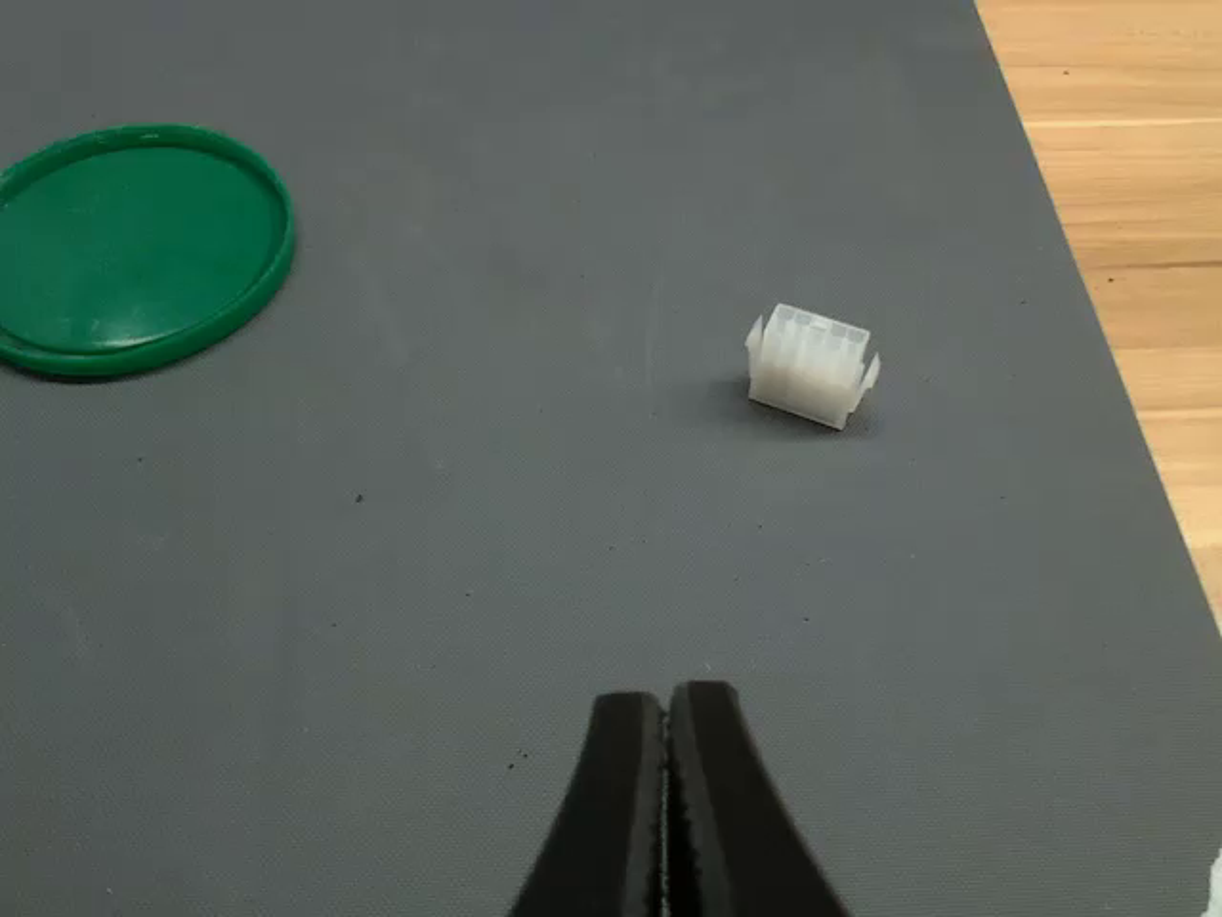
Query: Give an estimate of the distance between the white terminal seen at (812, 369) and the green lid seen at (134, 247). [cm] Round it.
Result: They're about 18 cm apart.
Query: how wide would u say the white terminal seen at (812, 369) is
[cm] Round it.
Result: That'd be about 3 cm.
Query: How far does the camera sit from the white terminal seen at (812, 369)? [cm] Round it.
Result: 27 cm, roughly.
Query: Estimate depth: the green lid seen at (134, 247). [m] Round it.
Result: Roughly 0.31 m from the viewpoint.
